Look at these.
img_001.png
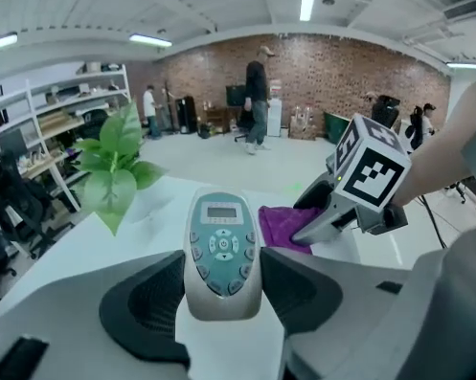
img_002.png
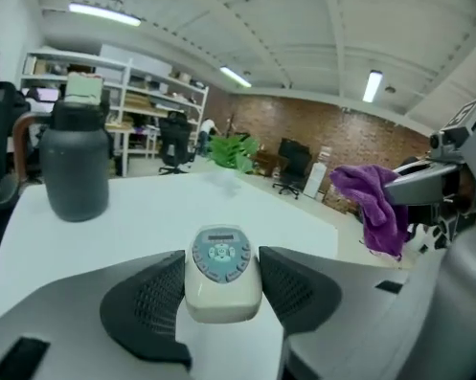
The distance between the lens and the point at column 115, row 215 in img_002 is 0.8 ft.
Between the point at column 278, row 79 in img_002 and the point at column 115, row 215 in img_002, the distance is 15.8 ft.
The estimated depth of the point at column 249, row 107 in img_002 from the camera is 14.4 ft.
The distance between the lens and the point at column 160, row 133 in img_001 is 11.8 ft.
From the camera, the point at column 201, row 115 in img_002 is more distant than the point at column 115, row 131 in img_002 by 6.4 ft.
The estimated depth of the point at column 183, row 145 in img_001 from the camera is 10.1 ft.
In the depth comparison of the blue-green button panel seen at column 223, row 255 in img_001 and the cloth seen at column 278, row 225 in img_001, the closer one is the blue-green button panel.
